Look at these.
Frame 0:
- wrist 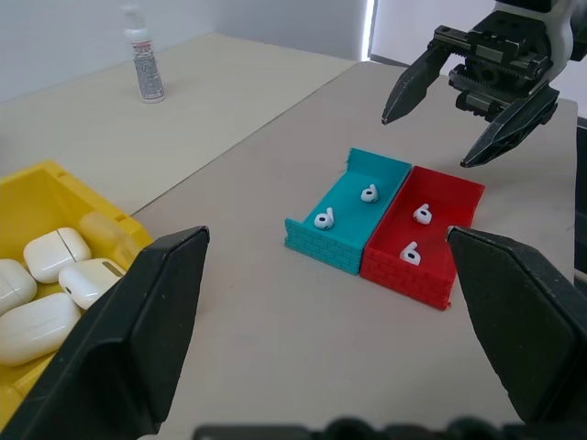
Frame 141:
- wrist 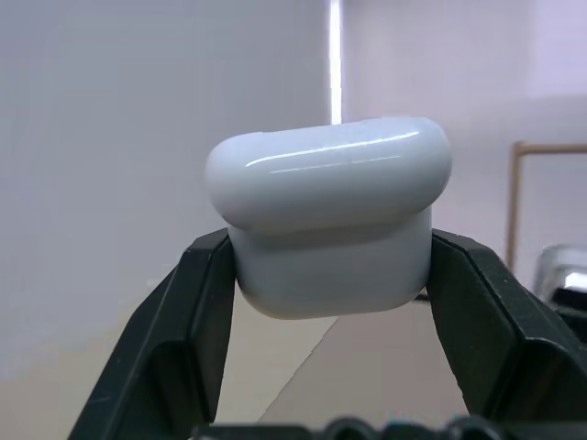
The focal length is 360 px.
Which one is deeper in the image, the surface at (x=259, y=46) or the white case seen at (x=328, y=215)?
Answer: surface at (x=259, y=46)
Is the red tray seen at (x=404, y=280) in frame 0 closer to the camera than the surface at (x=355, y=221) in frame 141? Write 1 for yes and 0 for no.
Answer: 0
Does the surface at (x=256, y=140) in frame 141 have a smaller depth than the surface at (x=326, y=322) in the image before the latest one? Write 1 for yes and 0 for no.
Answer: 1
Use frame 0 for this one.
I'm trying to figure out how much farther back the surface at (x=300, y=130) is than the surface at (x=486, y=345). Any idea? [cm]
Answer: 43.0
